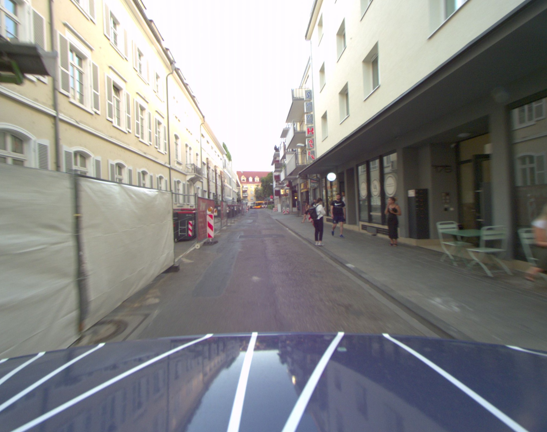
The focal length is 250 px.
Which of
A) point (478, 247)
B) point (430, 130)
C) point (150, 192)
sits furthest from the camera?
point (150, 192)

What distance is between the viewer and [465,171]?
8054 millimetres

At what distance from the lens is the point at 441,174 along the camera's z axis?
7.91 m

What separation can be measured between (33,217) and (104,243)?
1.01 metres

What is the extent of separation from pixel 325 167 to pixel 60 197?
524 inches

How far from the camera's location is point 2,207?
183 centimetres

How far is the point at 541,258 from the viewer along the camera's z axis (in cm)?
402

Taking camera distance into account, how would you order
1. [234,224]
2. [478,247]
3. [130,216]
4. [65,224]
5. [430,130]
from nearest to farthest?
[65,224] → [130,216] → [478,247] → [430,130] → [234,224]

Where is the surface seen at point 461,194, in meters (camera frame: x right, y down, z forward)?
(5.45, -0.66, 7.89)

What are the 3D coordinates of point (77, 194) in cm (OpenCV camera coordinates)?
(-223, -25, 271)

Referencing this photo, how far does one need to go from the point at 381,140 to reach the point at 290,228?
9980 millimetres

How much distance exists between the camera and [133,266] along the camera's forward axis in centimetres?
383

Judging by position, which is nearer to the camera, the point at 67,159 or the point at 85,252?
the point at 85,252

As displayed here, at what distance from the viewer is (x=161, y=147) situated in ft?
60.2

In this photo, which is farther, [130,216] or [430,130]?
[430,130]

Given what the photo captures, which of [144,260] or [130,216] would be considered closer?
[130,216]

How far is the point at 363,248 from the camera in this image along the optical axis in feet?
29.3

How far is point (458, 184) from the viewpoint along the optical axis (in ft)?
26.1

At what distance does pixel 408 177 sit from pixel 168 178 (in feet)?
55.1

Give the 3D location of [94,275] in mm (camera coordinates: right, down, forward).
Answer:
(-2117, 703, 2874)

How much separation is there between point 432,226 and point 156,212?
772 cm

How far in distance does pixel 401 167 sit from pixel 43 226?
8.97m

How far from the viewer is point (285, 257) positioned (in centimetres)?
840
